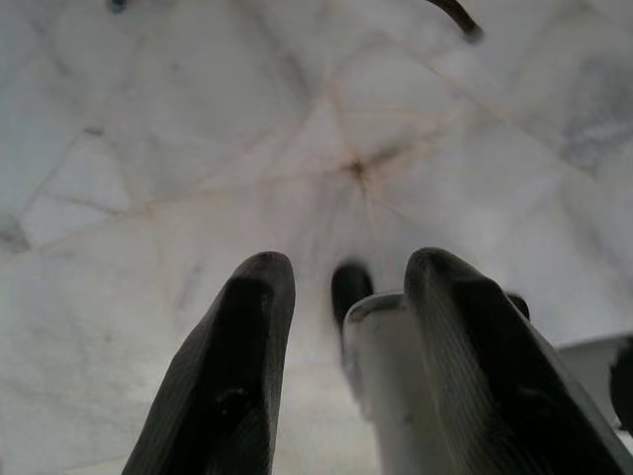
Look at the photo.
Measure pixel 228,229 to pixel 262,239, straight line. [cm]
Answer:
roughly 6.1 centimetres
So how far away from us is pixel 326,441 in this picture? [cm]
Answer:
roughly 67.0 centimetres
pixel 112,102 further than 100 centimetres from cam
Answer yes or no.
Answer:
no
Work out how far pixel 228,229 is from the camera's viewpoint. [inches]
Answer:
roughly 27.1 inches
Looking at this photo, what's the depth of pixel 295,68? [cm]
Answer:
roughly 69.7 centimetres
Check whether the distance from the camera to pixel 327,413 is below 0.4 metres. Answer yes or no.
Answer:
no
